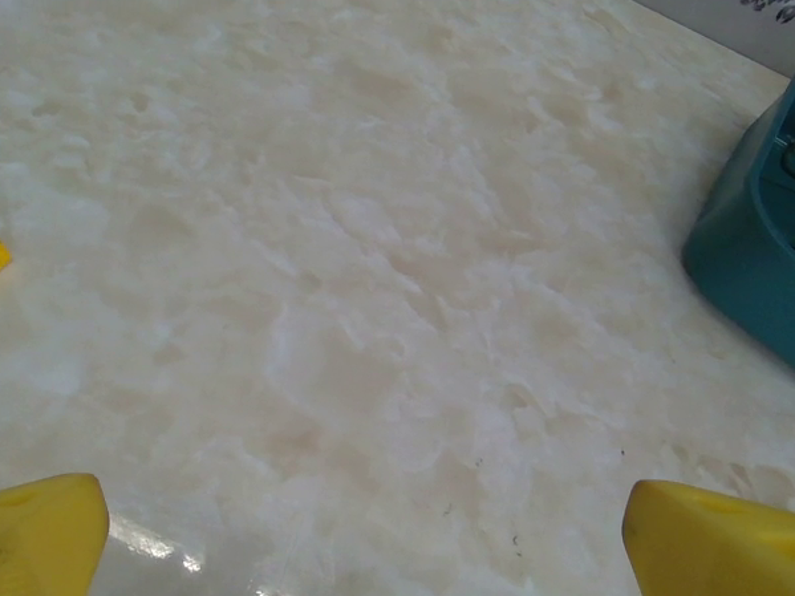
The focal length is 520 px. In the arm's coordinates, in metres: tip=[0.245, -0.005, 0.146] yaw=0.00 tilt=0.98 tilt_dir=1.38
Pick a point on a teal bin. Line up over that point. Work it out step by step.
Teal bin: pixel (739, 246)
Where the gripper would land: (273, 555)
Error right in the image ≈ 0.242 m
Error up in the image ≈ 0.160 m
Image right, in the arm's axes = (cos(yaw), sin(yaw)) = (cos(0.00), sin(0.00)) = (1.000, 0.000)
Image up, in the arm's axes = (-sin(yaw), cos(yaw)) = (0.000, 1.000)
Move = error right × image right + error up × image up = 0.242 × (1.000, 0.000) + 0.160 × (0.000, 1.000) = (0.242, 0.160) m
Target = tip + move = (0.245, -0.005) + (0.242, 0.160) = (0.487, 0.155) m
Distance to move = √(0.242² + 0.160²) = 0.290 m
Lined up before moving (within 0.02 m)? 0.290 ≥ 0.02, so no
